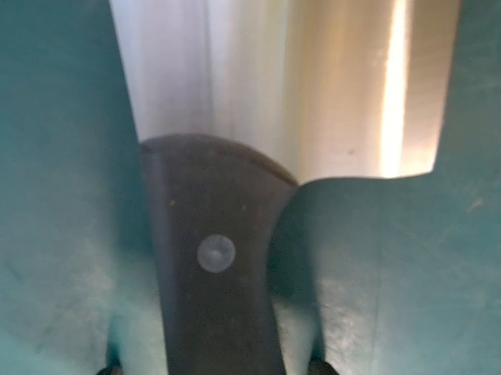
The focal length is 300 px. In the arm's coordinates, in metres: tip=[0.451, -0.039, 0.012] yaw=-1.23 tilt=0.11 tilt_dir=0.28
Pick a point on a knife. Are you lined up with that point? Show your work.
Knife: pixel (258, 48)
Spot straight below the gripper: (218, 361)
Gap right in the image ≈ 0.008 m
Gap up in the image ≈ 0.085 m
Image right, in the arm's axes = (cos(yaw), sin(yaw)) = (cos(-1.23), sin(-1.23)) = (0.334, -0.942)
Image up, in the arm's axes = (-sin(yaw), cos(yaw)) = (0.942, 0.334)
Move = gap right × image right + gap up × image up = 0.008 × (0.334, -0.942) + 0.085 × (0.942, 0.334) = (0.083, 0.021) m
New position = tip + move = (0.451, -0.039) + (0.083, 0.021) = (0.534, -0.018) m
Length of the move = √(0.083² + 0.021²) = 0.086 m
Lined up (within 0.02 m)? 0.086 ≥ 0.02, so no
